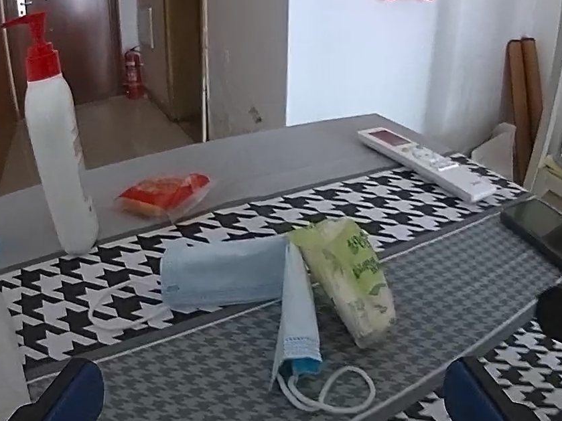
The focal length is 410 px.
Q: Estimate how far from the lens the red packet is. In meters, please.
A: 0.361
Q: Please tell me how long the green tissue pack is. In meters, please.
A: 0.079
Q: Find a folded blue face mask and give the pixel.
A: (297, 317)
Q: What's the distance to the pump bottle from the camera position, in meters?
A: 0.272
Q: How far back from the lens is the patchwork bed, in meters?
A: no patchwork bed visible
